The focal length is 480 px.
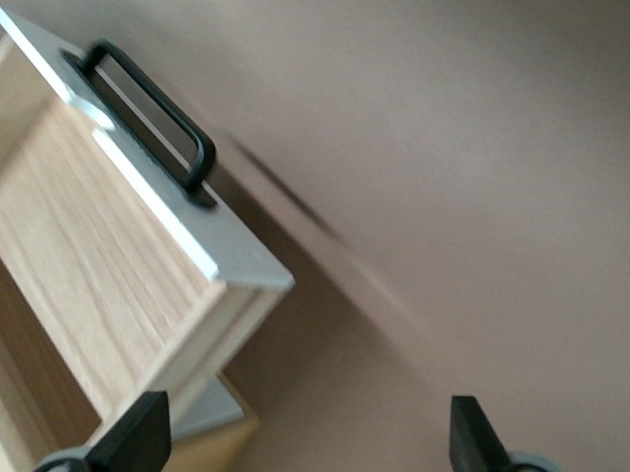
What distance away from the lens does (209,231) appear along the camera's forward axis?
0.946 feet

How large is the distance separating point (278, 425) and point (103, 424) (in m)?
0.15

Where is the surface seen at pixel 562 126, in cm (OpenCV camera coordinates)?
(18.5, -8.2, 34.3)

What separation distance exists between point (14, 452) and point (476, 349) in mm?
310

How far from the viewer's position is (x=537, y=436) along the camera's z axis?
33.0cm

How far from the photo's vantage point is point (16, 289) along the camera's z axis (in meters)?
0.43

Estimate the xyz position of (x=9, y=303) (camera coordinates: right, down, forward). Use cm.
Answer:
(-25.6, 5.6, 41.5)

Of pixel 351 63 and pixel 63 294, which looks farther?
pixel 351 63

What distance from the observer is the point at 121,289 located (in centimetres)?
37.4

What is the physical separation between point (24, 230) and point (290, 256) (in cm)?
23.8

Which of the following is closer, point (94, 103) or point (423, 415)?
point (94, 103)

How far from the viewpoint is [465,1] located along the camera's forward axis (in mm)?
392

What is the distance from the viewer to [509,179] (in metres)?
0.36

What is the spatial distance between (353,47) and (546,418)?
1.146 ft

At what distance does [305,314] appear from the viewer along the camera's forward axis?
43.3cm

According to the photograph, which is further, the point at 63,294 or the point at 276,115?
the point at 276,115

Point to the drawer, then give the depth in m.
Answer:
(96, 253), 0.394 m

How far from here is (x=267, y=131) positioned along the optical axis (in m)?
0.48
